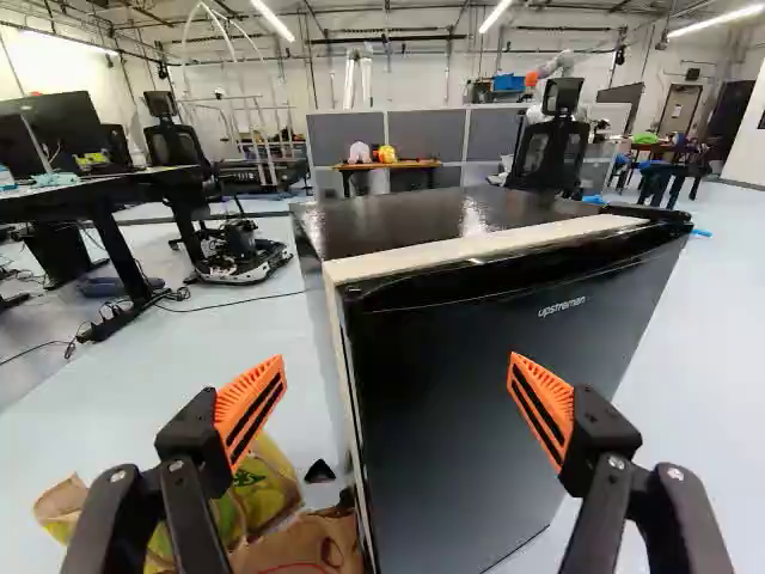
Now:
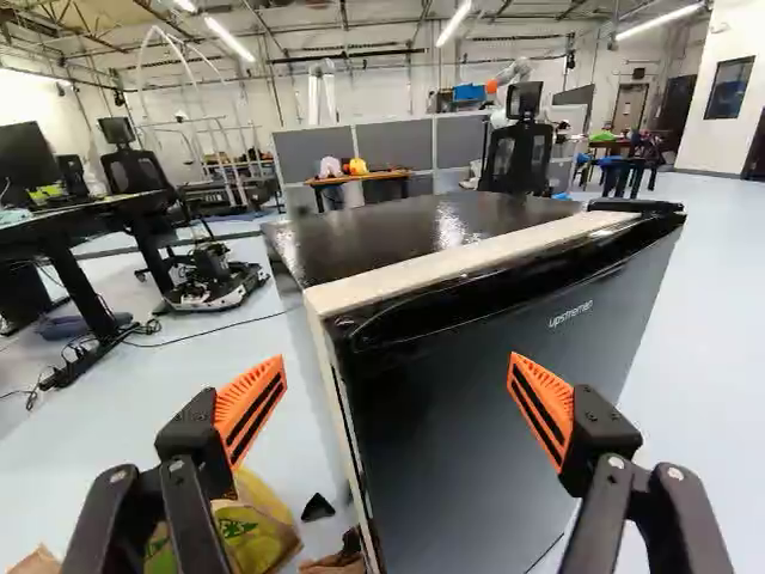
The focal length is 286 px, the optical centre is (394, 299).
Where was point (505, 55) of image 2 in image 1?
[550, 46]
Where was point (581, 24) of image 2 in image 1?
[635, 18]
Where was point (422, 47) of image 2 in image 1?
[464, 33]
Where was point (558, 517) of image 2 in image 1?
[545, 503]
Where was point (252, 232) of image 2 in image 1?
[281, 212]
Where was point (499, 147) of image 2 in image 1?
[531, 143]
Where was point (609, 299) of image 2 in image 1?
[608, 296]
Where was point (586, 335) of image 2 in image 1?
[580, 329]
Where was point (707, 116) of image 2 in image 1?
[761, 126]
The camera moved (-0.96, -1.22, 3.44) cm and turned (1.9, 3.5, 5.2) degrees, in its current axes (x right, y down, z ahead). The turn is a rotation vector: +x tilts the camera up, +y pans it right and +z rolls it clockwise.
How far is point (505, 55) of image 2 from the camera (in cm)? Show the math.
Match in image 1: (550, 46)
Lens distortion: small
With the camera's turn undone = (550, 46) rotated by (-1.9, -3.5, -5.2) degrees = (503, 58)
Disparity in y = 58 − 55 = 3 px, too small to triangulate
Depth by eye ≈ 621.5 cm
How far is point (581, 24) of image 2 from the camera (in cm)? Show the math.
Match in image 1: (635, 18)
Lens distortion: too large to triangulate
Depth by eye ≈ 599.4 cm
